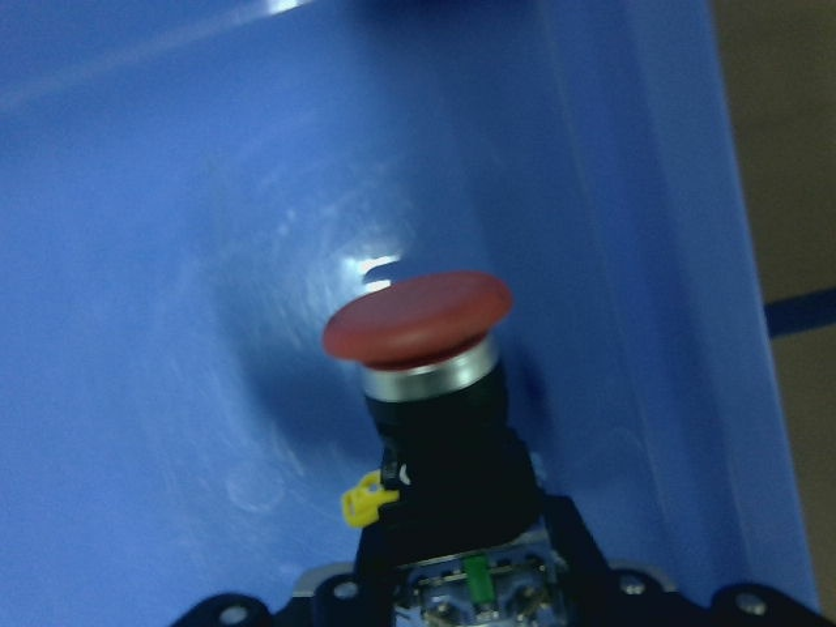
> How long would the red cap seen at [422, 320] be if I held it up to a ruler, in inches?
1.4 inches.
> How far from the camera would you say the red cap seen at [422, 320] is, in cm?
10.8 centimetres.
